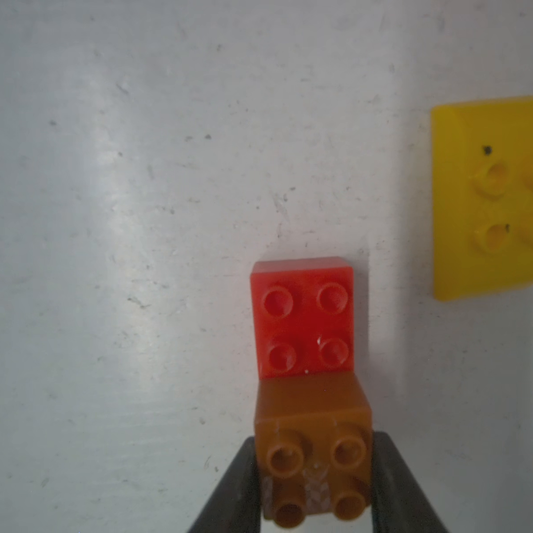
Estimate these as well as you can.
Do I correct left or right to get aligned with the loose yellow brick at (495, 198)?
For the loose yellow brick at (495, 198), it's right.
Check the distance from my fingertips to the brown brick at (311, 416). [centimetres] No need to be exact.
approx 2 cm
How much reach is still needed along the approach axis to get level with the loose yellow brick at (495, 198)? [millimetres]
About 30 mm along the axis.
